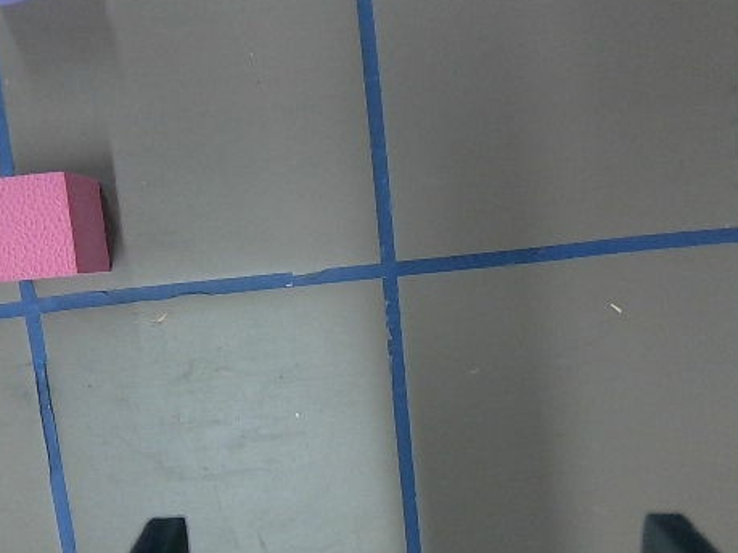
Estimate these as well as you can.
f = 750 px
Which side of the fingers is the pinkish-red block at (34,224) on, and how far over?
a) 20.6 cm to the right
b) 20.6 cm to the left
b)
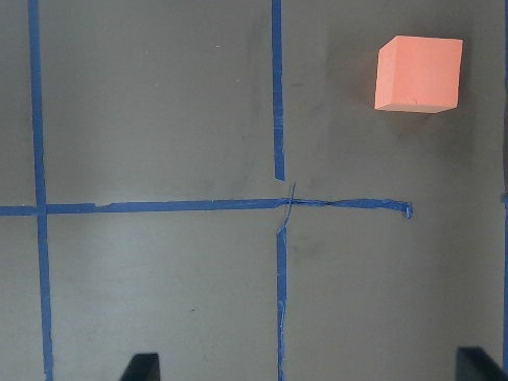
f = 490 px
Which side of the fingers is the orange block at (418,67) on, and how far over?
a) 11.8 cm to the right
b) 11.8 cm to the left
a)
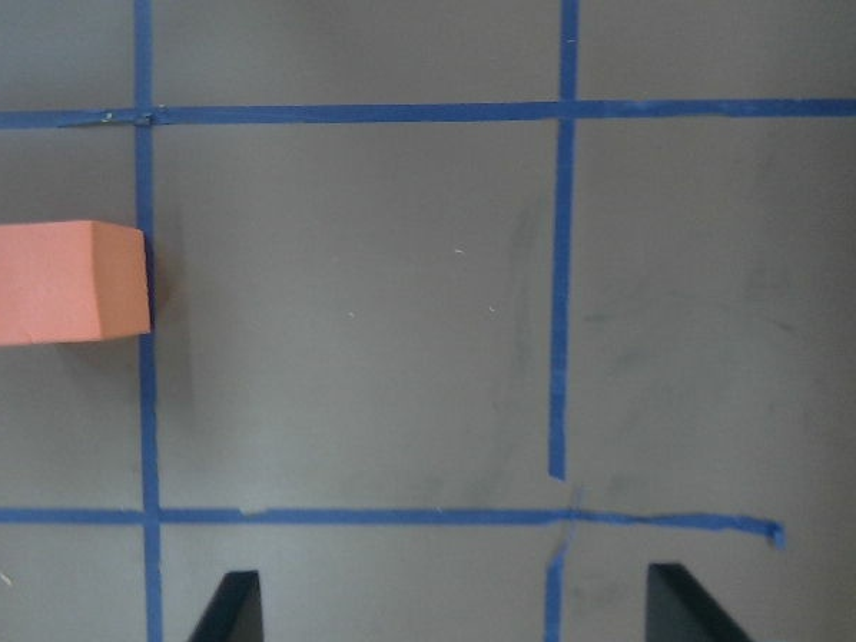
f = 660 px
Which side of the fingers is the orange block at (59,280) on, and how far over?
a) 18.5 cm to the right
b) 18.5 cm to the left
b)
